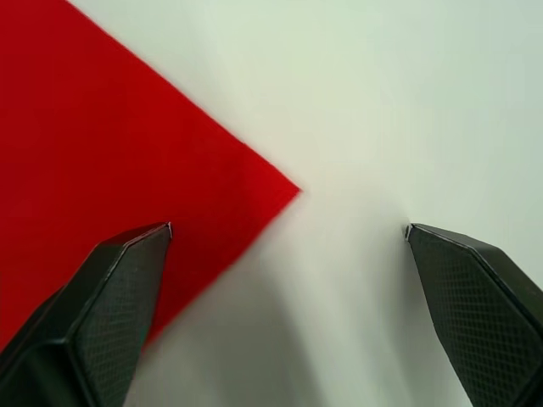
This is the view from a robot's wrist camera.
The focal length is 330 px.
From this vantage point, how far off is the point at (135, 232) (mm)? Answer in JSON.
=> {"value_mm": 83}
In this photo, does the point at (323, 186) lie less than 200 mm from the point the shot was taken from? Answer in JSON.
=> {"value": true}
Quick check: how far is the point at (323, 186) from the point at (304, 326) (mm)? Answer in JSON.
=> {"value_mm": 42}
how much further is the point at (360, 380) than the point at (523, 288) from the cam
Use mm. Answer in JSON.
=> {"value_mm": 32}
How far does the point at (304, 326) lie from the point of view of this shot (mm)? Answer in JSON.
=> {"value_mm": 96}
